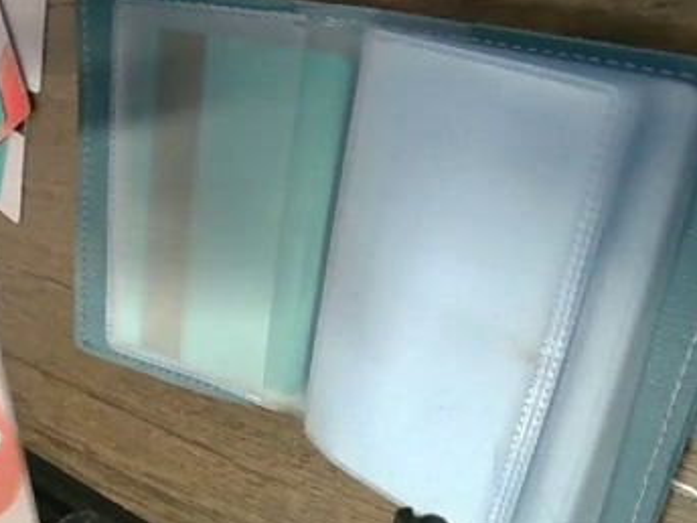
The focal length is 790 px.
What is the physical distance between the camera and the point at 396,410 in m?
0.171

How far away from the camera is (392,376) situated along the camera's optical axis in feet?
0.560

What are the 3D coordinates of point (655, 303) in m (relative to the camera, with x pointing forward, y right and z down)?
(0.139, 0.050, 0.007)

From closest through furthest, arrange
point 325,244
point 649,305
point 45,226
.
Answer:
point 649,305, point 325,244, point 45,226

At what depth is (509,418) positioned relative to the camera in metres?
0.155

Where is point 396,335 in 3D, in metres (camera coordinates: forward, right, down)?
(0.169, 0.010, 0.016)

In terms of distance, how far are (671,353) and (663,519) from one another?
0.121 ft

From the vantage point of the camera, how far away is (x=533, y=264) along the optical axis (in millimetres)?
147

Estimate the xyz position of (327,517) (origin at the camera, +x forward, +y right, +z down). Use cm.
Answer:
(21.5, -0.6, 7.0)

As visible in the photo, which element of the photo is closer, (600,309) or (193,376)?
(600,309)

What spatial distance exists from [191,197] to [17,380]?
173 millimetres

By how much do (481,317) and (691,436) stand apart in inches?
1.64

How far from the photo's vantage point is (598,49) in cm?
14.4

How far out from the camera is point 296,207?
18.4cm

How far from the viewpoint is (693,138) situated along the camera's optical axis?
131 mm

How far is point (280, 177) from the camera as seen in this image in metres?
0.183

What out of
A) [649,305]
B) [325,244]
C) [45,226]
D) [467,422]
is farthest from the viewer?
[45,226]

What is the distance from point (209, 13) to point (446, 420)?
10.4 centimetres

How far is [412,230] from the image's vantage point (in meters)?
0.162

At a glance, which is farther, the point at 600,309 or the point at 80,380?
the point at 80,380

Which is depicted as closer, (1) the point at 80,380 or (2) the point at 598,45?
(2) the point at 598,45

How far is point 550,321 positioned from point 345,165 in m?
0.054
